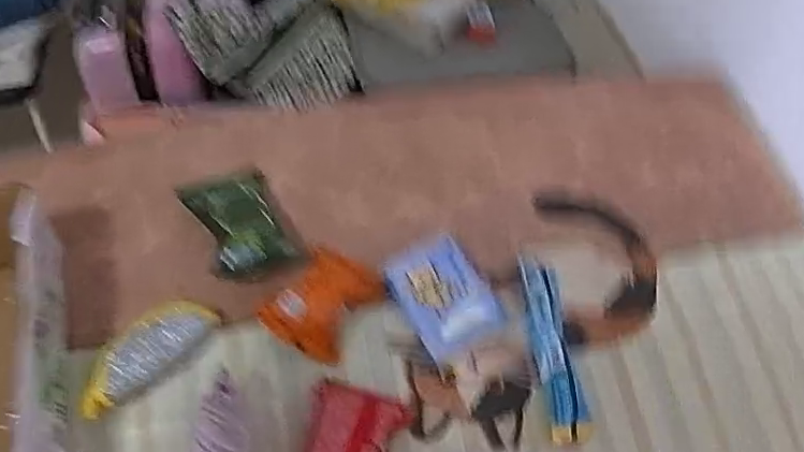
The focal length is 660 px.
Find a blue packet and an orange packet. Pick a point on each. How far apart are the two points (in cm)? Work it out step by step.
Blue packet: pixel (443, 294), depth ≈ 54.5 cm
Orange packet: pixel (317, 297), depth ≈ 52.7 cm
Gap across the image ≈ 10.3 cm
Depth gap = 54.5 - 52.7 = 1.8 cm
Total distance = sqrt(gap across the image^2 + depth gap^2) = sqrt(10.3^2 + 1.8^2) = 10.5 cm
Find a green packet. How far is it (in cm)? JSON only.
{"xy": [239, 217], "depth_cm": 56.4}
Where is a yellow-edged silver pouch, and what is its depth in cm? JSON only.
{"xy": [144, 352], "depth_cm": 50.3}
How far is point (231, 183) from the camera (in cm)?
61.0
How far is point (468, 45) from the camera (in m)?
1.145
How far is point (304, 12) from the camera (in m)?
1.178
